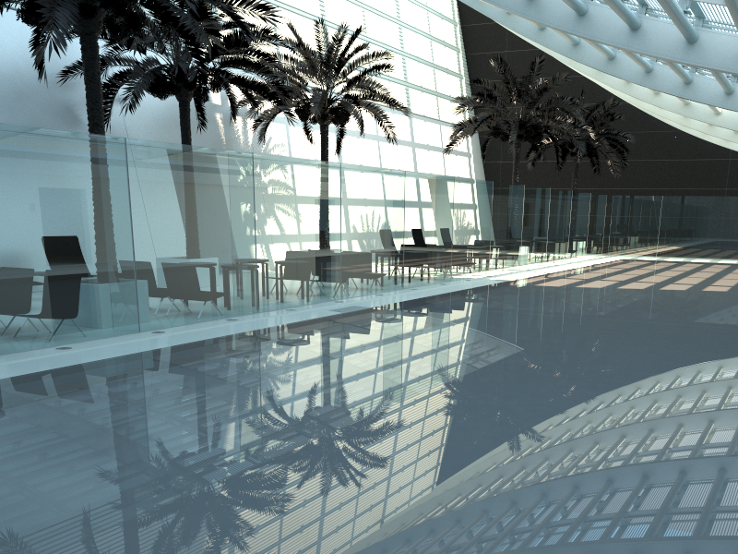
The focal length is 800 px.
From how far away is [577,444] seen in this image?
6.33 metres

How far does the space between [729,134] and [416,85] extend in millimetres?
12879

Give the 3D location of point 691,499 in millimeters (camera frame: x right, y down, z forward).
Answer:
(2116, 1430, 5021)

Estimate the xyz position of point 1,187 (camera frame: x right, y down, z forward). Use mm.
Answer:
(-4275, -985, 10002)

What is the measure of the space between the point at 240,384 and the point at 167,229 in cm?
453

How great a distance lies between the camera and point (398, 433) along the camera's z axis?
21.8 feet

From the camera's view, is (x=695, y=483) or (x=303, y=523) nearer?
(x=303, y=523)

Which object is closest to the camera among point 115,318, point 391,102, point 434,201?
point 115,318

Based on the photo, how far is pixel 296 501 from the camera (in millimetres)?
4971

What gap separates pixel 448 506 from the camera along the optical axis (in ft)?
16.0

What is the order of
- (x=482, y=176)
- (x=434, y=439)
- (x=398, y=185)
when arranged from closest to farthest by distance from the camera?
1. (x=434, y=439)
2. (x=398, y=185)
3. (x=482, y=176)

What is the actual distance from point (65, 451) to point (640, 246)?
113 feet

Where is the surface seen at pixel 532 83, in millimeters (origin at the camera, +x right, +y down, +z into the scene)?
(5494, -6296, 28585)

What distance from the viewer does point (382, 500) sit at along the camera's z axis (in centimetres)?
499

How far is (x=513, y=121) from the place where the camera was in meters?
28.6

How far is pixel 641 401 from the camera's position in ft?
26.0

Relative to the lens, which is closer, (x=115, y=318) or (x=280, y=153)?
(x=115, y=318)

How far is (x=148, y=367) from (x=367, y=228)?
8.88 metres

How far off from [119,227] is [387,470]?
7215mm

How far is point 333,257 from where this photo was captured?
16.5 meters

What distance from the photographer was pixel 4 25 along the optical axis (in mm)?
18507

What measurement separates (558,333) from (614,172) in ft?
80.0

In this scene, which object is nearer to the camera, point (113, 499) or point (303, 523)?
point (303, 523)
